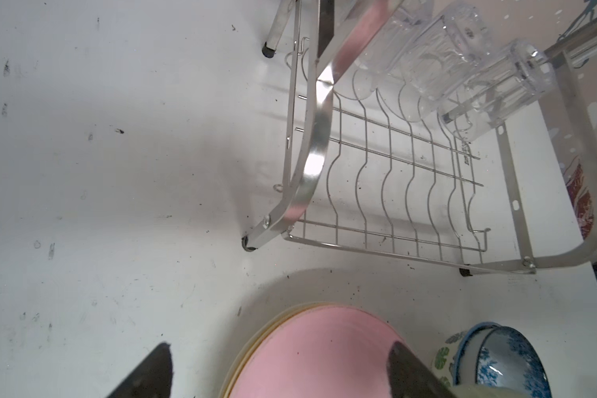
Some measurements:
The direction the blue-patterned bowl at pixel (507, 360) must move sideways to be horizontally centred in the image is left.
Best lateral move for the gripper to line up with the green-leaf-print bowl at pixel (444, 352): right.
